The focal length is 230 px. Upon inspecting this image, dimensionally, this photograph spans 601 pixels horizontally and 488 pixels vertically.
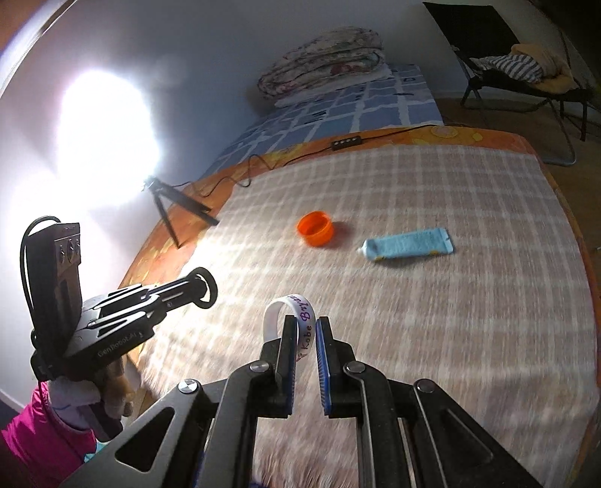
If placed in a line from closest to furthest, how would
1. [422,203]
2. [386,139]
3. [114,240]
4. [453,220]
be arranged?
[453,220] < [422,203] < [386,139] < [114,240]

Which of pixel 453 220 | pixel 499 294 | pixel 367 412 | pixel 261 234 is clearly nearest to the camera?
pixel 367 412

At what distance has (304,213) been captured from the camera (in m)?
0.37

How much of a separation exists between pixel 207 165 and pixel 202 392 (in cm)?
114.8

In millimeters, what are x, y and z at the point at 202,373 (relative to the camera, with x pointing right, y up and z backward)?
(-133, -171, -254)

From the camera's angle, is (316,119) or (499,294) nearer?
(499,294)

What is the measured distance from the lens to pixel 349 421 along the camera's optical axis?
156mm

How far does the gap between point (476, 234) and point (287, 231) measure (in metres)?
0.27

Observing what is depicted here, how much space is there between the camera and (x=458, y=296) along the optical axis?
0.18 m

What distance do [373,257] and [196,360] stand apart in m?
0.27

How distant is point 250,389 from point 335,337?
0.565 feet

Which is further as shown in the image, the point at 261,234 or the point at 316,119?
the point at 316,119

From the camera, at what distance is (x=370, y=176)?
0.36 m

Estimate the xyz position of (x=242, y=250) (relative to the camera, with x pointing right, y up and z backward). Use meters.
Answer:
(-0.097, -0.011, -0.378)

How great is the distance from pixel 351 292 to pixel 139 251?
2.795 feet

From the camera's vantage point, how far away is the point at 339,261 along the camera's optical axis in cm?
27.7

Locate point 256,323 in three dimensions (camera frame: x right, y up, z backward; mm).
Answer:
(-55, -97, -269)

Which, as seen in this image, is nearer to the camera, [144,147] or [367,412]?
[367,412]

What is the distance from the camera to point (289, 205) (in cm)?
40.0

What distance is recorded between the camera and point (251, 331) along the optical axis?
0.866 ft

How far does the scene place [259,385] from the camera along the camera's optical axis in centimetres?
6.5

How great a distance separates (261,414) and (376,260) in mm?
222

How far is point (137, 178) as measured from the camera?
1.320 feet
